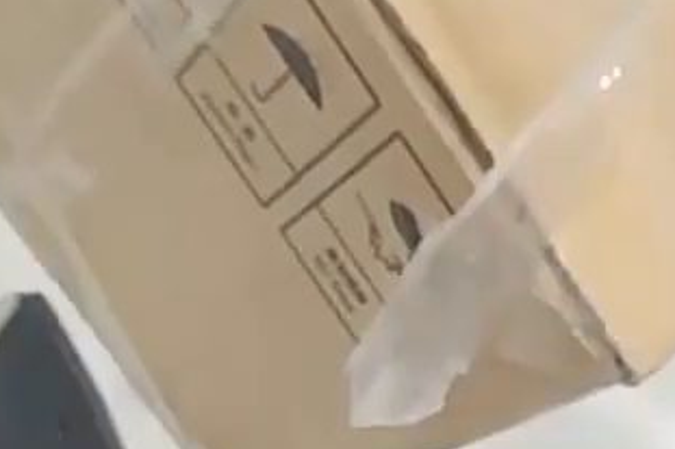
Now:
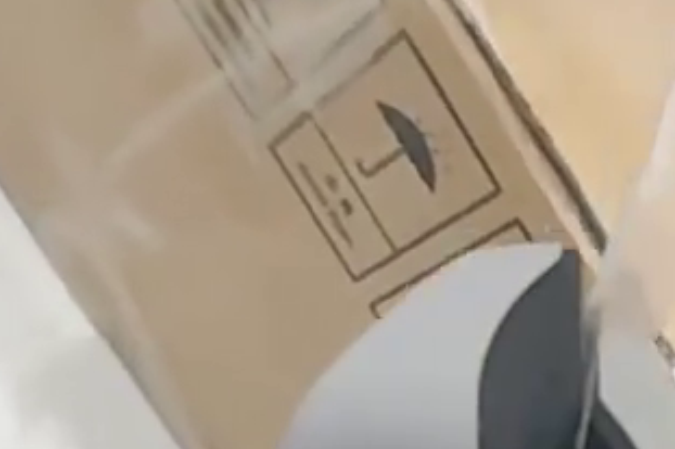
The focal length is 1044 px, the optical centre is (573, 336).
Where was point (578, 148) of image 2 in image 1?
[456, 59]
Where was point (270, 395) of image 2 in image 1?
[209, 331]
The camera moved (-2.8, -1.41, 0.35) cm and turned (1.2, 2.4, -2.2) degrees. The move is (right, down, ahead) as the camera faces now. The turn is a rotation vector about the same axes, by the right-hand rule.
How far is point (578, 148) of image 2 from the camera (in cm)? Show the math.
Same point in image 1: (456, 59)
Lens distortion: small
Without the rotation = (456, 59) rotated by (-1.2, -2.4, 2.2) degrees = (423, 76)
Parallax in x = 423 - 578 = -155 px
Pixels from centre = 423 - 573 = -150 px
Depth = (focal length * move right - pixels from centre * move ahead) / parallax = (1044 * (-2.8) - (-150) * 0.35) / (-155) = (-2923.2 - (-52.5)) / (-155) = -2870.7 / (-155) = 18.5 cm
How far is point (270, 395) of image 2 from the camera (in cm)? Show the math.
Same point in image 1: (209, 331)
Lens distortion: small
Without the rotation = (209, 331) rotated by (-1.2, -2.4, 2.2) degrees = (159, 338)
Parallax in x = 159 - 270 = -111 px
Pixels from centre = 159 - 573 = -414 px
Depth = (focal length * move right - pixels from centre * move ahead) / parallax = (1044 * (-2.8) - (-414) * 0.35) / (-111) = (-2923.2 - (-144.9)) / (-111) = -2778.3 / (-111) = 25.0 cm
